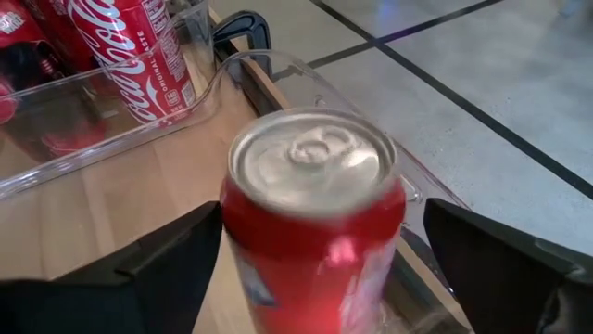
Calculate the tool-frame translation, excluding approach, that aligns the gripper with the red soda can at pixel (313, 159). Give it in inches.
0.2 inches left, 1.0 inches up.
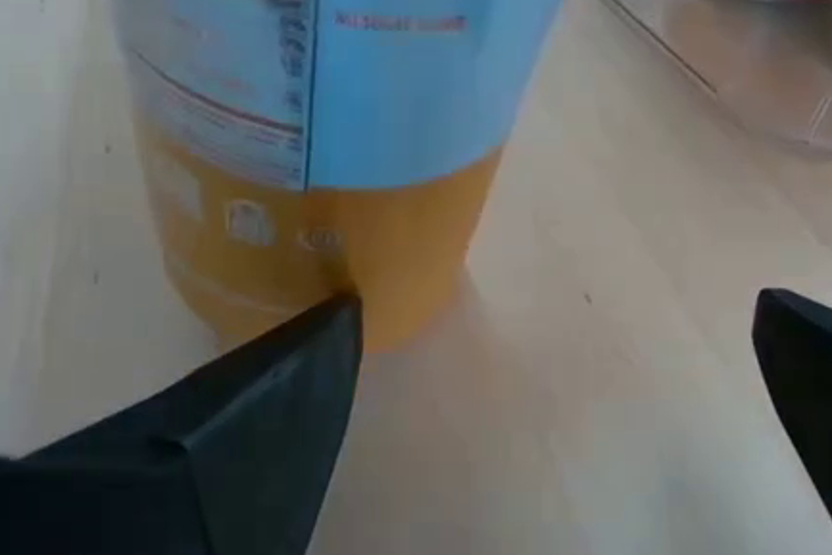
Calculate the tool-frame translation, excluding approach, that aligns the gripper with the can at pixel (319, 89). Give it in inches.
1.3 inches left, 1.7 inches up.
